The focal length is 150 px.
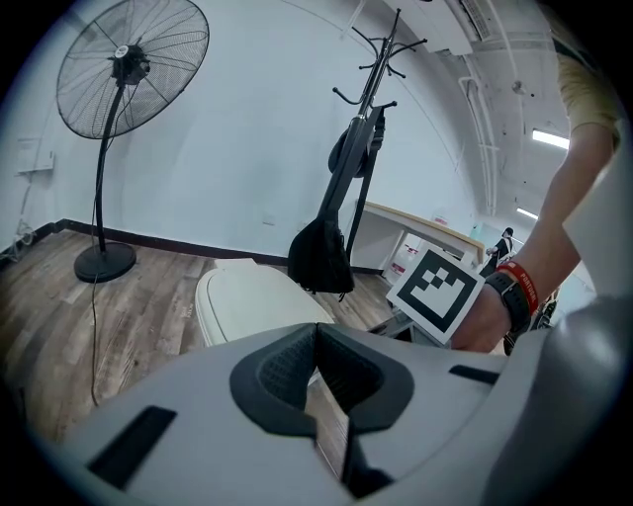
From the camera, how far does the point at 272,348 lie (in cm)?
6.4

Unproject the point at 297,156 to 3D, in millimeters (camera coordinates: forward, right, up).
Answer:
(980, -133, 673)

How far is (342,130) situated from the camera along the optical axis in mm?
1020

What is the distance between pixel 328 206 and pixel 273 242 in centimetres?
79.3

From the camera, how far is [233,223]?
0.991 metres

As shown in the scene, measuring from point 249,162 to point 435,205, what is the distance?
8.883ft

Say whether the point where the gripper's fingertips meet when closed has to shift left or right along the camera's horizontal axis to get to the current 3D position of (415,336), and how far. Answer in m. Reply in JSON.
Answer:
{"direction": "right", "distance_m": 0.077}

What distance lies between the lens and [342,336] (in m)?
0.079

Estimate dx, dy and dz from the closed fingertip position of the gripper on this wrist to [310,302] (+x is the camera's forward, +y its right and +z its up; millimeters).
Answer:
(208, -20, -64)

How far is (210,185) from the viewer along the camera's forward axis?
32.31 inches

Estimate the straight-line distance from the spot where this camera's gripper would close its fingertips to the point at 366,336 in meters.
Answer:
0.040

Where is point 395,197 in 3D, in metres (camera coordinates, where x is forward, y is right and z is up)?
(1.555, 0.910, 0.603)

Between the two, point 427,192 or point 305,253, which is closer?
point 305,253

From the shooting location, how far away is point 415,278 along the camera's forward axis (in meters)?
0.122

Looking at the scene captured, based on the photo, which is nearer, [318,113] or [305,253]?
[305,253]

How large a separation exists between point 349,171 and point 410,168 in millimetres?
1593

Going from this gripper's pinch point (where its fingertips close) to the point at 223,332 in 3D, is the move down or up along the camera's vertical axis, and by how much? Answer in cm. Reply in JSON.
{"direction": "down", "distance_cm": 6.4}

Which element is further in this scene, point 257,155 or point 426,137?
point 426,137

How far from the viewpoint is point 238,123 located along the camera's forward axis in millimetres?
728

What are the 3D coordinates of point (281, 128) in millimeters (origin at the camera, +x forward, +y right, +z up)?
(852, -234, 828)

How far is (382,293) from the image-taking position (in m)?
1.557

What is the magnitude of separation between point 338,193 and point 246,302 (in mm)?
423

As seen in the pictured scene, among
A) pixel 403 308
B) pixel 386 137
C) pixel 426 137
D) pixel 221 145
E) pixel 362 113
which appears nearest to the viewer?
pixel 403 308

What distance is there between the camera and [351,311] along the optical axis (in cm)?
106.6

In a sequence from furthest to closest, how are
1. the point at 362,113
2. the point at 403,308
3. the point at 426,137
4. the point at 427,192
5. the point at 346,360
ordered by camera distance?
the point at 427,192 → the point at 426,137 → the point at 362,113 → the point at 403,308 → the point at 346,360

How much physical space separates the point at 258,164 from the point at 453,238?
1.271 metres

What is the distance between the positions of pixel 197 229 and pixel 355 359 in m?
1.200
